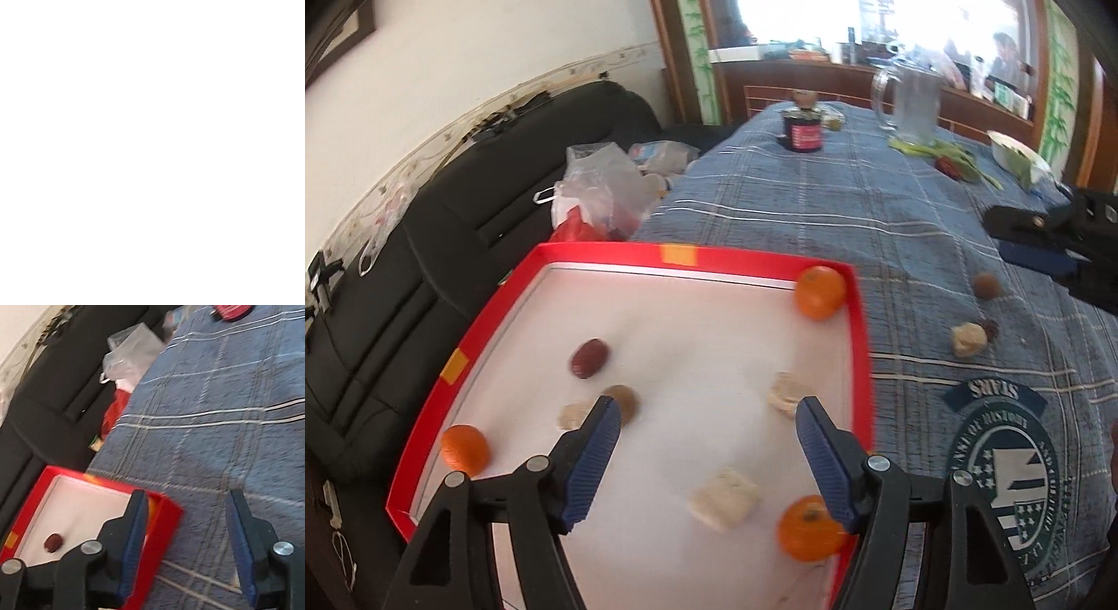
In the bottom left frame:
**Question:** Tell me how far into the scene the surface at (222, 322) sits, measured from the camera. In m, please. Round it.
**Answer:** 0.35 m

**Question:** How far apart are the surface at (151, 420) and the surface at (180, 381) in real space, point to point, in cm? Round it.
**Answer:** 6 cm

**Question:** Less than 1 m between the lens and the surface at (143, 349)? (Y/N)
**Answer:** Y

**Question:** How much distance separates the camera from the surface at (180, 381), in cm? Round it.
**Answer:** 34 cm

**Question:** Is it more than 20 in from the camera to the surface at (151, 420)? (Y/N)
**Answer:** N

